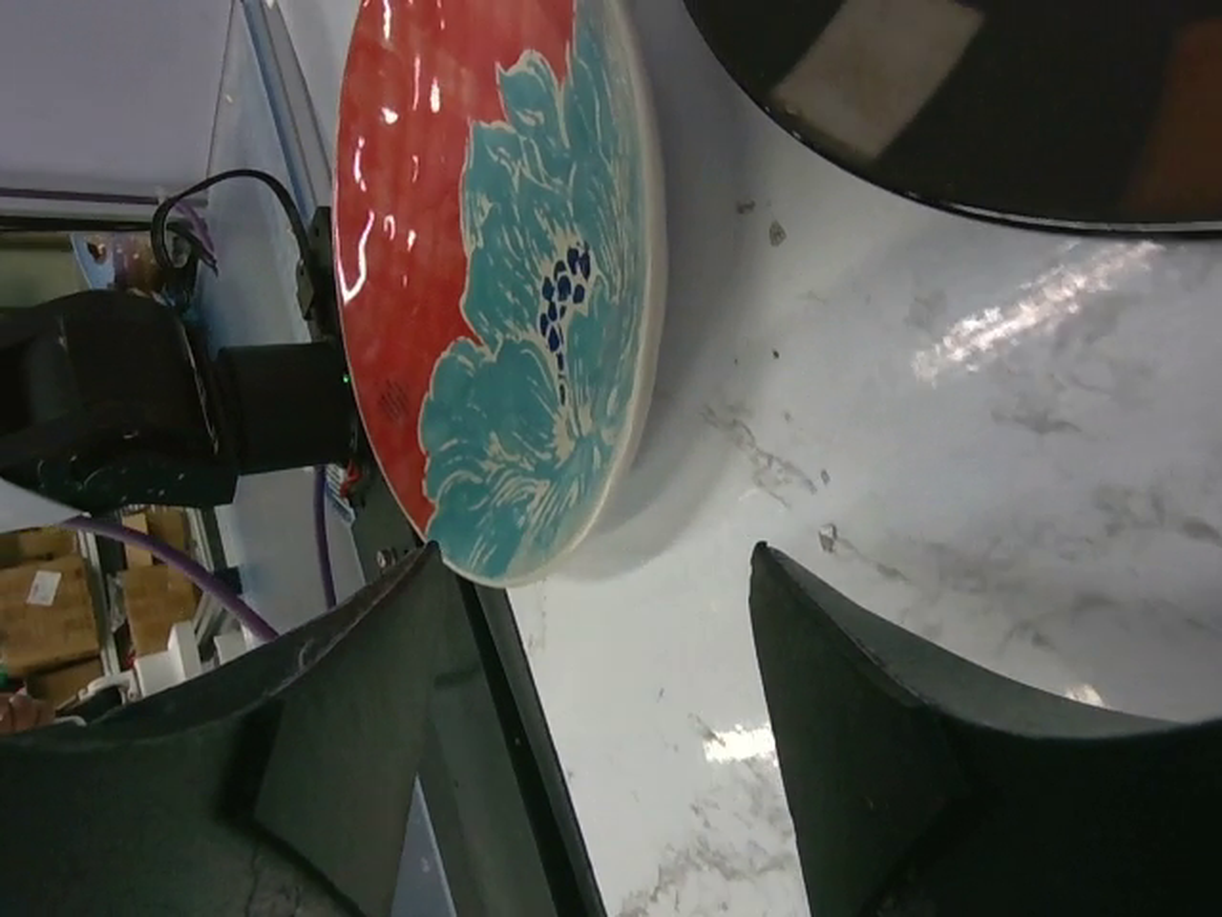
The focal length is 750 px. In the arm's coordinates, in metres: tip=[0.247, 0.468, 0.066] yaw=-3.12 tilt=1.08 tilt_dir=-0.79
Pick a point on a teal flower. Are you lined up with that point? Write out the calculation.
Teal flower: at (524, 415)
Going straight down, the gripper lands at: (775, 520)
Gap right in the picture: about -0.099 m
Gap up in the picture: about 0.018 m
Picture right, in the arm's axes = (cos(yaw), sin(yaw)) = (cos(-3.12), sin(-3.12)) = (-1.000, -0.022)
Picture up, in the arm's axes = (-sin(yaw), cos(yaw)) = (0.022, -1.000)
Move = gap right * picture right + gap up * picture up = -0.099 * (-1.000, -0.022) + 0.018 * (0.022, -1.000) = (0.099, -0.016) m
Target = tip + move = (0.247, 0.468) + (0.099, -0.016) = (0.346, 0.452) m
Distance to move = sqrt(0.099^2 + (-0.016)^2) = 0.100 m
Lined up (within 0.02 m)? 0.100 >= 0.02, so no
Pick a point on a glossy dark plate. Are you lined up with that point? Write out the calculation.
Glossy dark plate: at (1072, 115)
Going straight down, the gripper lands at: (775, 520)
Gap right in the picture: about 0.069 m
Gap up in the picture: about 0.075 m
Picture right, in the arm's axes = (cos(yaw), sin(yaw)) = (cos(-3.12), sin(-3.12)) = (-1.000, -0.022)
Picture up, in the arm's axes = (-sin(yaw), cos(yaw)) = (0.022, -1.000)
Move = gap right * picture right + gap up * picture up = 0.069 * (-1.000, -0.022) + 0.075 * (0.022, -1.000) = (-0.067, -0.077) m
Target = tip + move = (0.247, 0.468) + (-0.067, -0.077) = (0.180, 0.391) m
Distance to move = sqrt((-0.067)^2 + (-0.077)^2) = 0.102 m
Lined up (within 0.02 m)? 0.102 >= 0.02, so no
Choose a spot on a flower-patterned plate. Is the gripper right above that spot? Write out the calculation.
Flower-patterned plate: at (503, 220)
Going straight down, the gripper lands at: (775, 520)
Gap right in the picture: about -0.107 m
Gap up in the picture: about 0.082 m
Picture right, in the arm's axes = (cos(yaw), sin(yaw)) = (cos(-3.12), sin(-3.12)) = (-1.000, -0.022)
Picture up, in the arm's axes = (-sin(yaw), cos(yaw)) = (0.022, -1.000)
Move = gap right * picture right + gap up * picture up = -0.107 * (-1.000, -0.022) + 0.082 * (0.022, -1.000) = (0.109, -0.080) m
Target = tip + move = (0.247, 0.468) + (0.109, -0.080) = (0.356, 0.388) m
Distance to move = sqrt(0.109^2 + (-0.080)^2) = 0.135 m
Lined up (within 0.02 m)? 0.135 >= 0.02, so no
